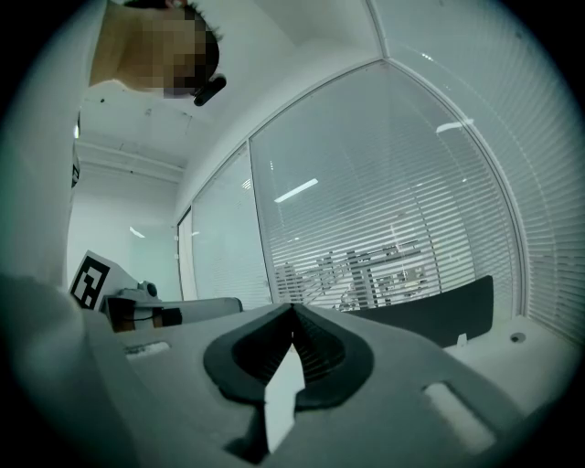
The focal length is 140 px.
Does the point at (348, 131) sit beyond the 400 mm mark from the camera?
Yes
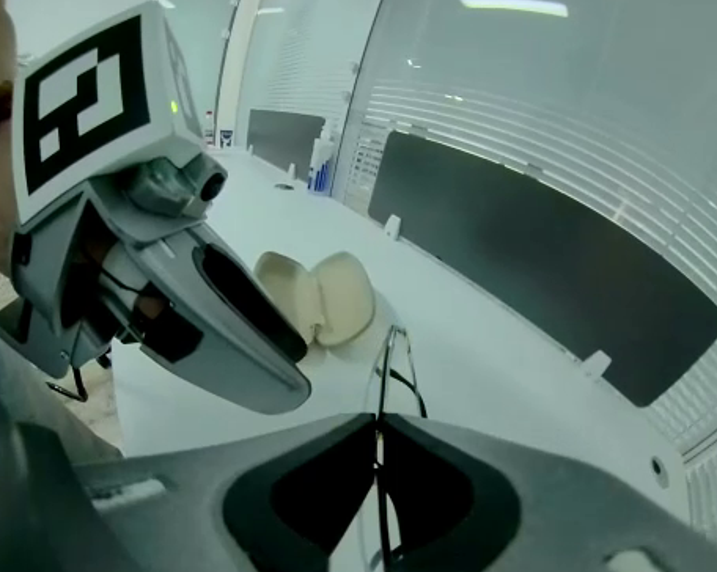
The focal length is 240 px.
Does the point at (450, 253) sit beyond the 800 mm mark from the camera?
No
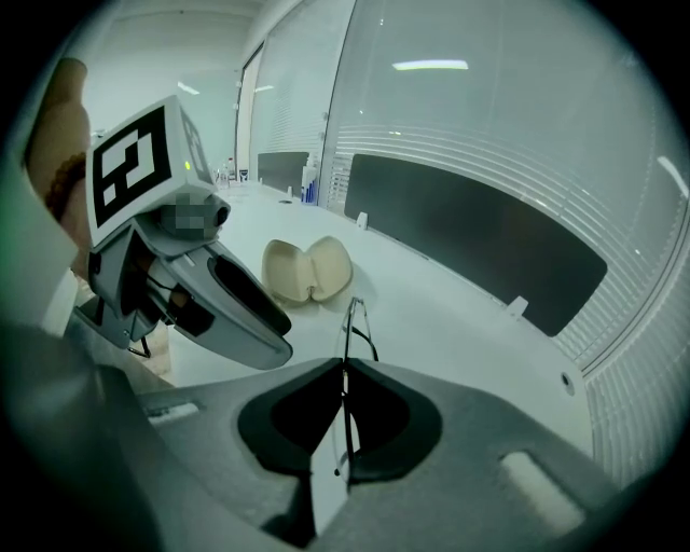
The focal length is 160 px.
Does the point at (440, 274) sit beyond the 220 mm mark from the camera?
Yes
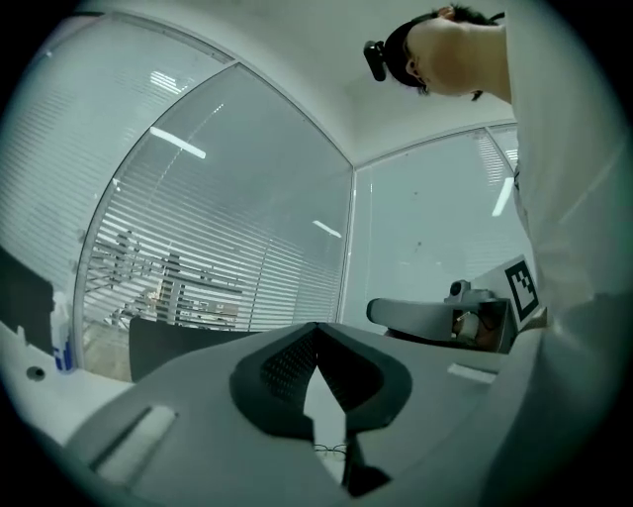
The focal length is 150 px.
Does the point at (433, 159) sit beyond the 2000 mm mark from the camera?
No
